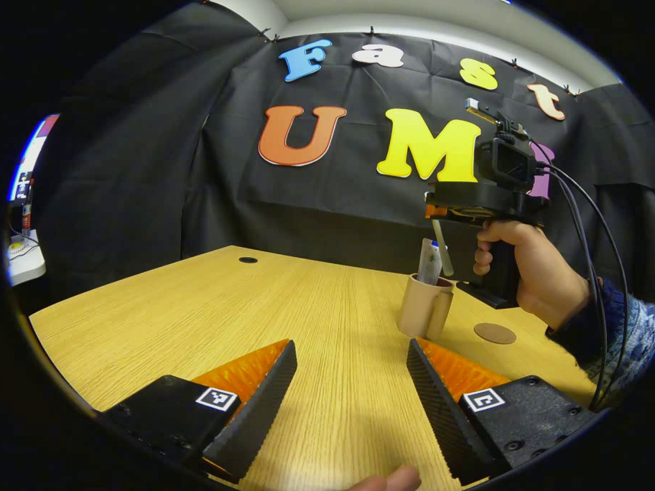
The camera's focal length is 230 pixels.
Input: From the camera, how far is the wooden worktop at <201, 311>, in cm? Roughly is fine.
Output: 28 cm
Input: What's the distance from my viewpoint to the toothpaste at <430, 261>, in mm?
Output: 313 mm
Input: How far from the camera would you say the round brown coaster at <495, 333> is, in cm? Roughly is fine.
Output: 29 cm
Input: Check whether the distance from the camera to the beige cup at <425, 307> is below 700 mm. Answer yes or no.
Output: yes
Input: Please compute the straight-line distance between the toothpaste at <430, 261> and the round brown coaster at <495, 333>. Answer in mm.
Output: 202 mm
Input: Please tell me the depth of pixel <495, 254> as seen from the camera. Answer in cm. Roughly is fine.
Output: 18 cm
